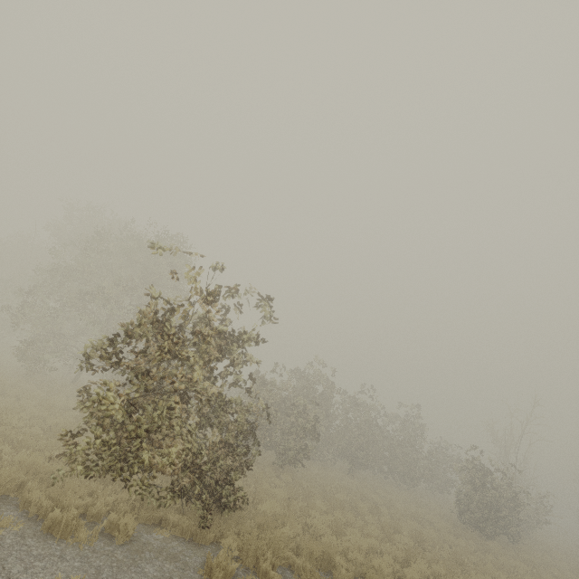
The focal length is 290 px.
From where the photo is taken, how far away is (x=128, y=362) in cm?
553

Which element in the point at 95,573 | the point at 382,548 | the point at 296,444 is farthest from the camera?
the point at 296,444

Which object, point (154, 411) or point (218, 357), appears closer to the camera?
point (154, 411)

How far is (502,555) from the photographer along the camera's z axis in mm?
14266

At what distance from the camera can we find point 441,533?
14812 millimetres

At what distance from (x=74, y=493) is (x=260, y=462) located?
40.0ft

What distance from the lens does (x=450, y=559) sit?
11539 millimetres

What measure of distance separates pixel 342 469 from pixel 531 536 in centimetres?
1631

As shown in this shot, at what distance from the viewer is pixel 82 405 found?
605cm

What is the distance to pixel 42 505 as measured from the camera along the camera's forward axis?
19.6 feet

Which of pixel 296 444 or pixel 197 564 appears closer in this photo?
pixel 197 564

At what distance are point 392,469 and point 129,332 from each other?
1077 inches

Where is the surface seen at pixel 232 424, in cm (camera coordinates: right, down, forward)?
(-155, 364, 780)

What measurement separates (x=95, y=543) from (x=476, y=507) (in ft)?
68.1

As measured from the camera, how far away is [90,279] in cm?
1825

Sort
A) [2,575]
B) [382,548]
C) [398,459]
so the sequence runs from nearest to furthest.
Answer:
[2,575], [382,548], [398,459]

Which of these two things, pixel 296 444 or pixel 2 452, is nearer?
pixel 2 452

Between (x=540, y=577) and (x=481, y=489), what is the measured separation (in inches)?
180

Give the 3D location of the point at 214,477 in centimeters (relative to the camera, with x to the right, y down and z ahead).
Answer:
(-196, 493, 760)

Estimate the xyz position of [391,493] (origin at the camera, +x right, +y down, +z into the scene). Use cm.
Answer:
(734, 1471, 2088)

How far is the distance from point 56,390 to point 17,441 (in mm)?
10309
